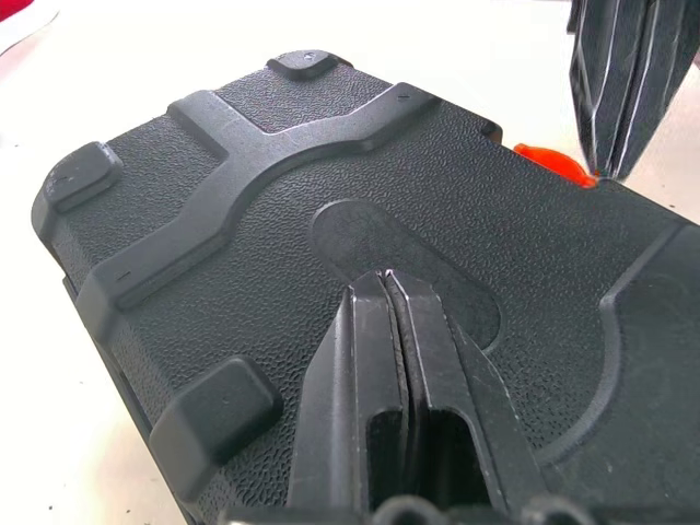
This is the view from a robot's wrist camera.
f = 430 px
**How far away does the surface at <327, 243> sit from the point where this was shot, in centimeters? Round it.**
13 cm.

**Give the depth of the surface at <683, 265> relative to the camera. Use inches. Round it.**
4 in.

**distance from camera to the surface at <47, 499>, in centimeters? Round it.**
14 cm.

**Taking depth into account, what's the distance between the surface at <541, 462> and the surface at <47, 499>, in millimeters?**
147 mm.

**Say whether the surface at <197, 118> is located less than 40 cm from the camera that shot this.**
Yep.

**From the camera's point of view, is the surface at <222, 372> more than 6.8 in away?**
Nope.

